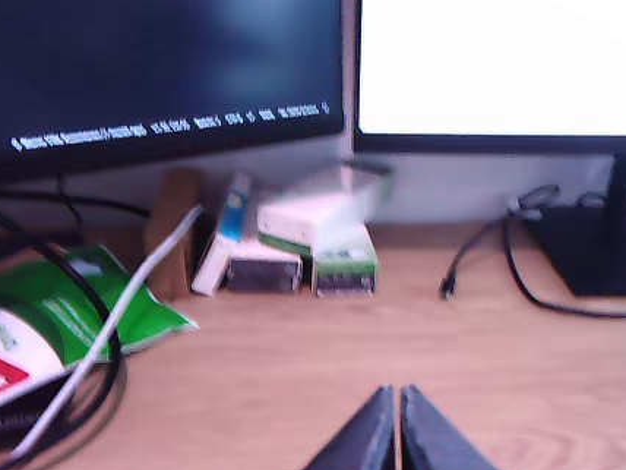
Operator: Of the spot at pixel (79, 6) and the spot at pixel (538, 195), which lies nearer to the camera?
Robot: Should be the spot at pixel (79, 6).
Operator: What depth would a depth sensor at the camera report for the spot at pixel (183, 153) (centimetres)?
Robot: 42.5 cm.
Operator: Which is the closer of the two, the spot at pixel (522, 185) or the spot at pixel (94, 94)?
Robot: The spot at pixel (94, 94) is nearer the lens.
